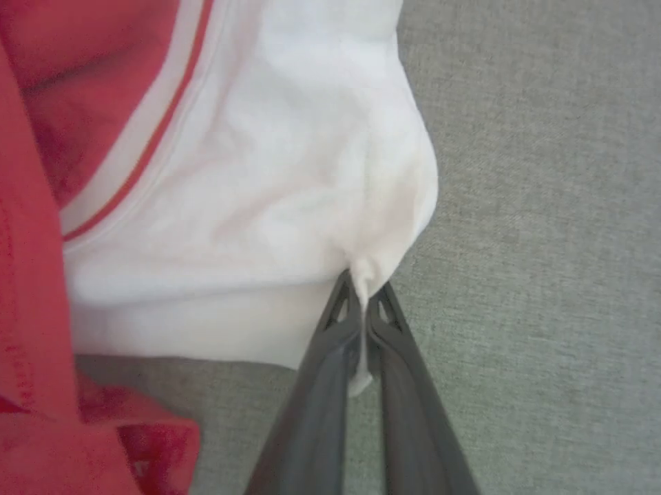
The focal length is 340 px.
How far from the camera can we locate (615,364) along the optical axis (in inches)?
4.27

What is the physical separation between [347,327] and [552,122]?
106mm

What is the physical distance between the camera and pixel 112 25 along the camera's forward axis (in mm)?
105

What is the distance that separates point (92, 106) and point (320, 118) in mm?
72

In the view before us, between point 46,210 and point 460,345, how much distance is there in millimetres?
127

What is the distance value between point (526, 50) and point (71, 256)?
0.567 feet

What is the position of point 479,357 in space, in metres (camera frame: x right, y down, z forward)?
(0.049, 0.036, 0.109)

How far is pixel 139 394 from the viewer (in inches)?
4.31

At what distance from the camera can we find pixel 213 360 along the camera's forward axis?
0.110 meters

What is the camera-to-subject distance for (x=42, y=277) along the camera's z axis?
90 millimetres

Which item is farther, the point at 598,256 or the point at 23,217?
the point at 598,256

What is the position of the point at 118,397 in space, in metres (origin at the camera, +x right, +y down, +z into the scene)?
(-0.065, 0.047, 0.107)

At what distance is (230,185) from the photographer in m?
0.111

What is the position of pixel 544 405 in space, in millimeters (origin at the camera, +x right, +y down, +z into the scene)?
(72, 53, 107)

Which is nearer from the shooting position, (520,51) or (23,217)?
(23,217)

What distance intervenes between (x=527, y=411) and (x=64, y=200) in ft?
0.543

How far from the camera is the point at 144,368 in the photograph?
11.1 cm

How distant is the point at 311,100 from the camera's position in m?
0.112

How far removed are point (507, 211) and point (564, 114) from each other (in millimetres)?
44

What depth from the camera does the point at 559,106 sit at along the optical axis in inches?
4.63
